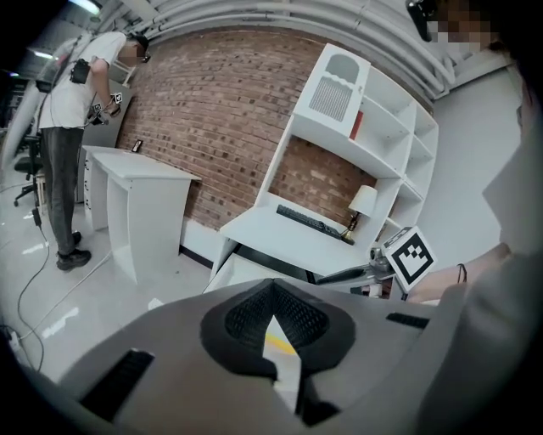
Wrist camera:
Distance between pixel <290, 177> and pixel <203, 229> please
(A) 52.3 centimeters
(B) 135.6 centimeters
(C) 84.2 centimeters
C
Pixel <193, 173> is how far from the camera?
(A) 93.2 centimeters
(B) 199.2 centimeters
A
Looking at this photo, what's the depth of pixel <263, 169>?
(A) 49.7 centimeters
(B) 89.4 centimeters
B
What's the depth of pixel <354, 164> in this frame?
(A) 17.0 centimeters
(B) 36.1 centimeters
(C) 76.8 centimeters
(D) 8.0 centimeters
C
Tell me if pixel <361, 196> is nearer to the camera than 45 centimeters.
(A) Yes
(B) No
B
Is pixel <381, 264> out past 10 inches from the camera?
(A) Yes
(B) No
B
